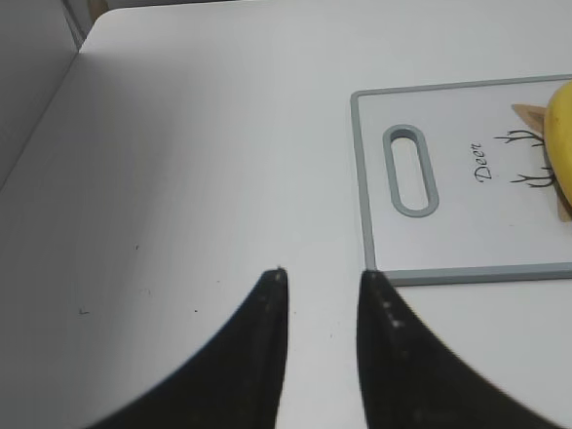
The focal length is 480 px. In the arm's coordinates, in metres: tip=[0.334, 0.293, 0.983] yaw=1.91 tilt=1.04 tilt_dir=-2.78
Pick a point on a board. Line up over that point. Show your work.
Board: at (458, 224)
Spot straight below the gripper: below the picture
Offset right in the picture ≈ 0.109 m
Offset up in the picture ≈ 0.170 m
Picture right, in the arm's axes = (cos(yaw), sin(yaw)) = (cos(1.91), sin(1.91)) = (-0.333, 0.943)
Picture up, in the arm's axes = (-sin(yaw), cos(yaw)) = (-0.943, -0.333)
Move = offset right × picture right + offset up × picture up = 0.109 × (-0.333, 0.943) + 0.170 × (-0.943, -0.333) = (-0.197, 0.046) m
Goal = tip + move = (0.334, 0.293) + (-0.197, 0.046) = (0.137, 0.339) m
Length of the move = √((-0.197)² + 0.046²) = 0.202 m
Lined up to begin with (within 0.02 m)? 0.202 ≥ 0.02, so no
